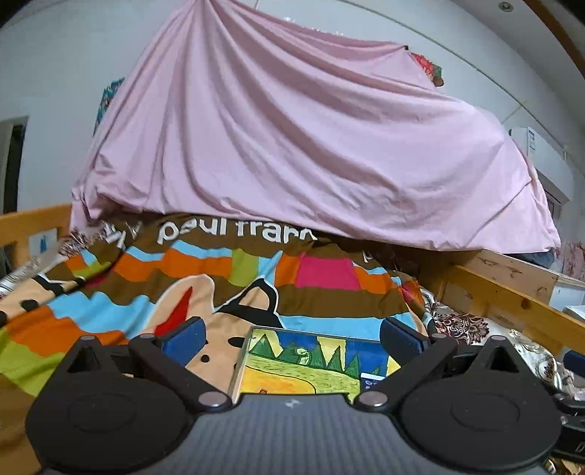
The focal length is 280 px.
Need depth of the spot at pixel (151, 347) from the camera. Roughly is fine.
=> Estimated at 8 centimetres.
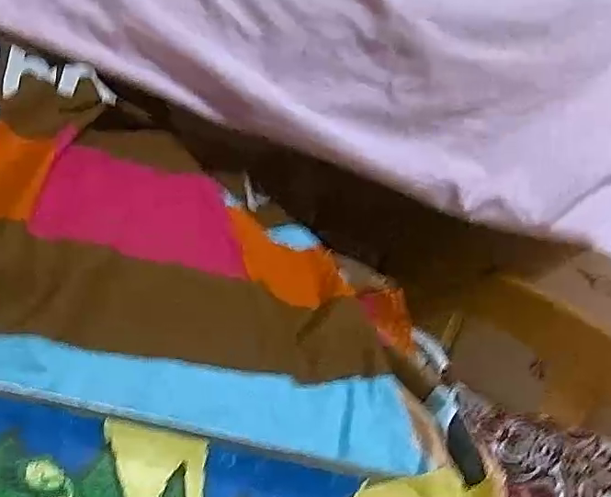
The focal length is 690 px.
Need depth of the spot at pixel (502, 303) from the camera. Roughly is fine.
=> Estimated at 70 centimetres.
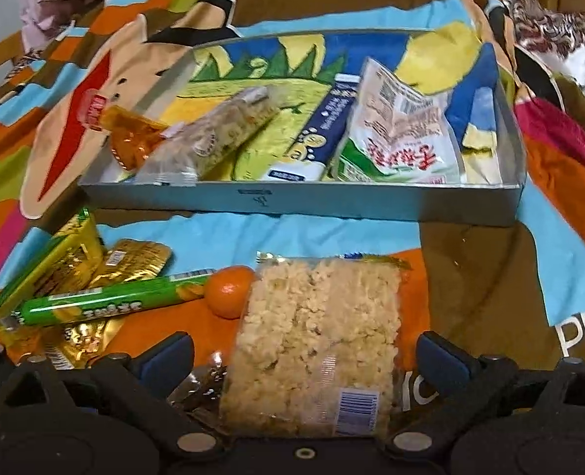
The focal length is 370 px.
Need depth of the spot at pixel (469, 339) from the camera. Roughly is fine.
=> Estimated at 15 centimetres.
